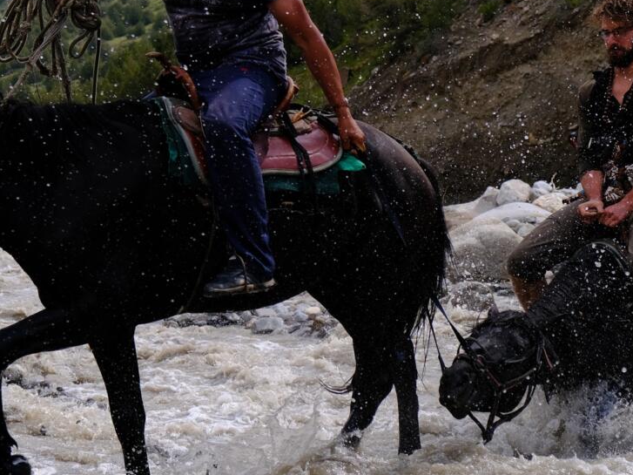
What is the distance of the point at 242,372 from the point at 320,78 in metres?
3.74

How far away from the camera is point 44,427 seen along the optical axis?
21.9ft

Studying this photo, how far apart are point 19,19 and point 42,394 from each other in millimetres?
3524

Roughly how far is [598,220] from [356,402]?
1.77m

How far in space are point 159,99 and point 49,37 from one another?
0.65m

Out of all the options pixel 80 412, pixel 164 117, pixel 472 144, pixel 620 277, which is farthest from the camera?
pixel 472 144

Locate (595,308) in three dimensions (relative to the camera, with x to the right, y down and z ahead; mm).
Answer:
(1539, 389, 5582)

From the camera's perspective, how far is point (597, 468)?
526 centimetres

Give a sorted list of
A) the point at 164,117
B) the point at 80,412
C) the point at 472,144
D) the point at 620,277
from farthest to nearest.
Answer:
the point at 472,144 → the point at 80,412 → the point at 620,277 → the point at 164,117

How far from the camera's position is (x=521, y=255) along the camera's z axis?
6039 mm

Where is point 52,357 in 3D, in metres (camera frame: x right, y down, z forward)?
(-2.35, 1.07, 8.73)

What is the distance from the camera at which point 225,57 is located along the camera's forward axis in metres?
4.91

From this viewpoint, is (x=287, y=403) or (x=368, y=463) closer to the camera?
(x=368, y=463)

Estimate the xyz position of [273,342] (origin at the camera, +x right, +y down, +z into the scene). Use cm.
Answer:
(-41, 99, 935)

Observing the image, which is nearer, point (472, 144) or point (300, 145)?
point (300, 145)

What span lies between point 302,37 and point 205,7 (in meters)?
0.51

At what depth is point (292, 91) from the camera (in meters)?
5.16

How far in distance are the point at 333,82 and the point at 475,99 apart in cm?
1543

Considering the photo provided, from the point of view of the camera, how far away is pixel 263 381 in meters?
7.94

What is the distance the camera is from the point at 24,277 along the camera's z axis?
12.4m

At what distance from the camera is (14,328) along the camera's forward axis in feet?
13.9

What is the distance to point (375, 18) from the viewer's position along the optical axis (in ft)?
75.5
